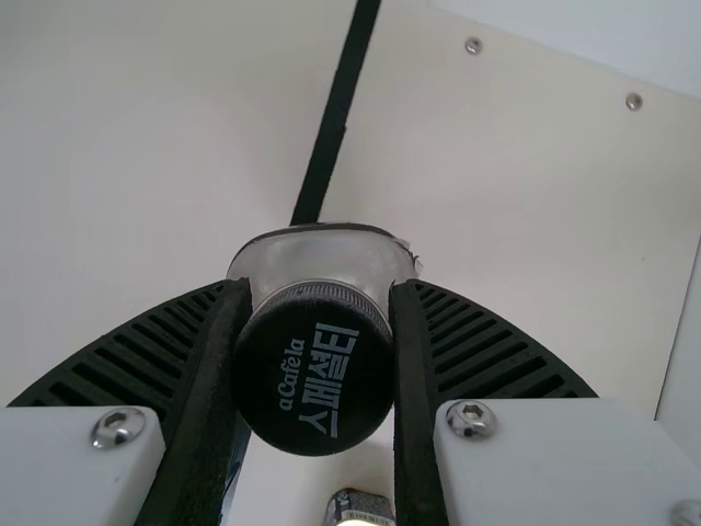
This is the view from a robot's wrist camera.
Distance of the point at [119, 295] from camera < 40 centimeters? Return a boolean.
true
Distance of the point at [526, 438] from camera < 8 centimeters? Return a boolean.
true
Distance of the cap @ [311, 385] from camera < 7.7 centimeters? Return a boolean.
false
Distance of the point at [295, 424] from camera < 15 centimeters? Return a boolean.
true
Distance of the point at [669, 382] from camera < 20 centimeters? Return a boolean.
false
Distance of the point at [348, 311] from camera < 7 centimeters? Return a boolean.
false
